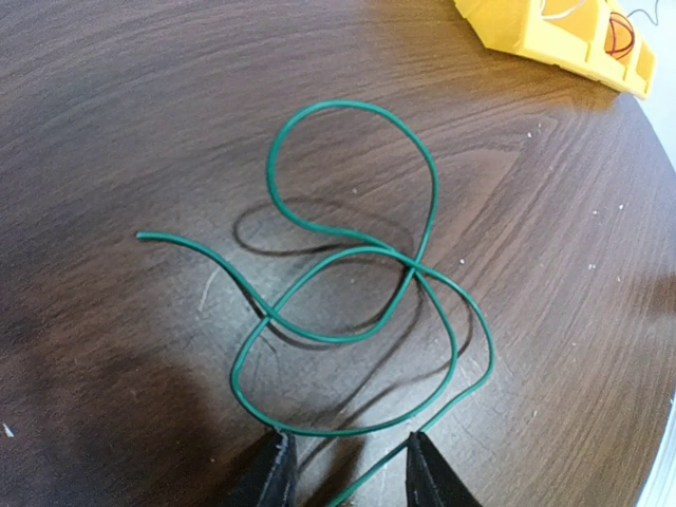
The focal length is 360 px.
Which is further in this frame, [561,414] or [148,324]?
[561,414]

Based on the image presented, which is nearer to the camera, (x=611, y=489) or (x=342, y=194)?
(x=342, y=194)

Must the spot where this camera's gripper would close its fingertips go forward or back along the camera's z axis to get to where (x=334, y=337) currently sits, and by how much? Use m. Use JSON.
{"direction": "forward", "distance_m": 0.018}

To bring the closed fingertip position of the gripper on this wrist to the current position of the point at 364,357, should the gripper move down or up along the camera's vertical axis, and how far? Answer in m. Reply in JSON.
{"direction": "up", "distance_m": 0.022}

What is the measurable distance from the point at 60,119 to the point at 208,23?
0.249 feet

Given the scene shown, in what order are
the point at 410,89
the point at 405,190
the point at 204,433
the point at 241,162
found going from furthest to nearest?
the point at 410,89, the point at 405,190, the point at 241,162, the point at 204,433

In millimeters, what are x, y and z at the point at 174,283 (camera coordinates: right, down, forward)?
(-51, 6, 96)

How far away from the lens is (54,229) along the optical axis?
0.084m

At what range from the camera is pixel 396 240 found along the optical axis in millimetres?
131

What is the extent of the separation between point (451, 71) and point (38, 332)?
0.225 meters

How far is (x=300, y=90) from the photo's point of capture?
132 millimetres

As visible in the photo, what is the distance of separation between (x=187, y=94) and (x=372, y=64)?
0.089 metres

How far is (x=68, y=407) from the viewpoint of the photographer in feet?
0.242

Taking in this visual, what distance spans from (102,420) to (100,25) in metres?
0.153

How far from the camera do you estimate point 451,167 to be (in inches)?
6.06

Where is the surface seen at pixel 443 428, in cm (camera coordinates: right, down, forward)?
(3.5, 6.0, 11.8)

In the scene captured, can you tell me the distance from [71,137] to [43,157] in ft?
0.039

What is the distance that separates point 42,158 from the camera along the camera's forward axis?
86mm

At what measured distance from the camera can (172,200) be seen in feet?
0.335

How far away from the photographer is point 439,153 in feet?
0.504

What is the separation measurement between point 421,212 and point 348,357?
0.065 metres

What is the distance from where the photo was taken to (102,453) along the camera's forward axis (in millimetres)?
74

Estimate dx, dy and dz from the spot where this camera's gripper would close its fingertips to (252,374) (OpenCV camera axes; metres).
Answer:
(-0.029, -0.021, 0.006)

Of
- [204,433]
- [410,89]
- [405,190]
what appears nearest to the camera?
[204,433]

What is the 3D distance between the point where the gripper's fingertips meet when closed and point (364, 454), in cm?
1.5

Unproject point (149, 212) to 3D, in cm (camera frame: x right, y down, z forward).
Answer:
(-6.1, -1.6, 9.8)

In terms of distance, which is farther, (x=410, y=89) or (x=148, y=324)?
(x=410, y=89)
